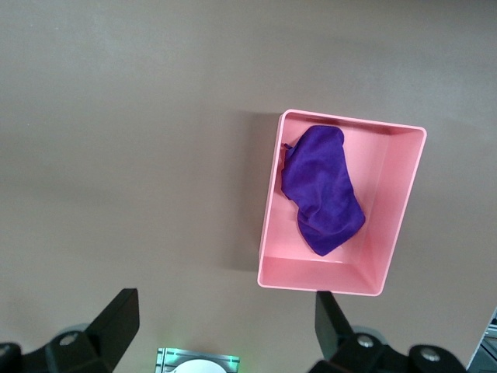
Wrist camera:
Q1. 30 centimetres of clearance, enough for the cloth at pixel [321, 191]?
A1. Yes.

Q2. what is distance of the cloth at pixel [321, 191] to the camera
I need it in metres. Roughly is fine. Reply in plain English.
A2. Relative to the camera, the cloth at pixel [321, 191] sits at a depth of 0.58 metres.

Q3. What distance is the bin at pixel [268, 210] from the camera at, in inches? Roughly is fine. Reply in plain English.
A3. In camera coordinates, the bin at pixel [268, 210] has a depth of 21 inches.

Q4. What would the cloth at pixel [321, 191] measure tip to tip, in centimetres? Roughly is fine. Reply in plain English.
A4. Tip to tip, the cloth at pixel [321, 191] measures about 25 centimetres.

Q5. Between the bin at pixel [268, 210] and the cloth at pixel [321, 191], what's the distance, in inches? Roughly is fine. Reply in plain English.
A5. Measured in 3D, the distance from the bin at pixel [268, 210] to the cloth at pixel [321, 191] is 5 inches.

